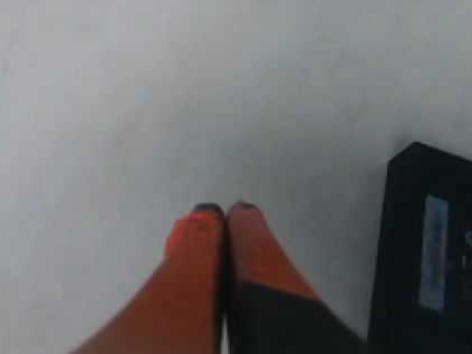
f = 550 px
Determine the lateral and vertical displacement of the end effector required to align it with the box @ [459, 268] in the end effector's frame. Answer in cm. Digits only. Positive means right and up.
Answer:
[7.9, -5.0]
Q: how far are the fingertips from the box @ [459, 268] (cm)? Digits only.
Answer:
11.0
